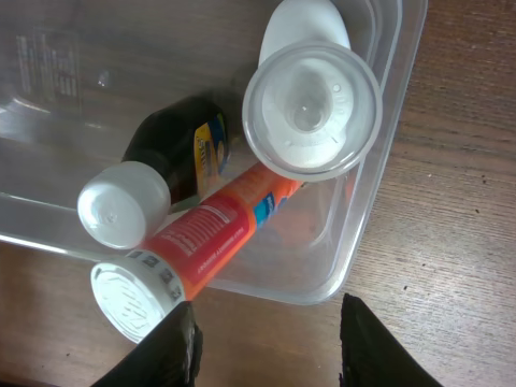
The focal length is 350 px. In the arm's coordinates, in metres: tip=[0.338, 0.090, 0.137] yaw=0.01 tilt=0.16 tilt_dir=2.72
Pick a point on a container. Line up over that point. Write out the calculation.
Container: at (47, 73)
Where the gripper would land: (279, 201)
Offset right in the picture ~ -0.162 m
Offset up in the picture ~ 0.059 m
Picture right, in the arm's axes = (cos(yaw), sin(yaw)) = (cos(0.01), sin(0.01)) = (1.000, 0.010)
Picture up, in the arm's axes = (-sin(yaw), cos(yaw)) = (-0.010, 1.000)
Move = offset right * picture right + offset up * picture up = -0.162 * (1.000, 0.010) + 0.059 * (-0.010, 1.000) = (-0.163, 0.057) m
Target = tip + move = (0.338, 0.090) + (-0.163, 0.057) = (0.175, 0.147) m
Distance to move = sqrt((-0.163)**2 + 0.057**2) = 0.173 m
Lined up before the move (within 0.02 m)? 0.173 >= 0.02, so no
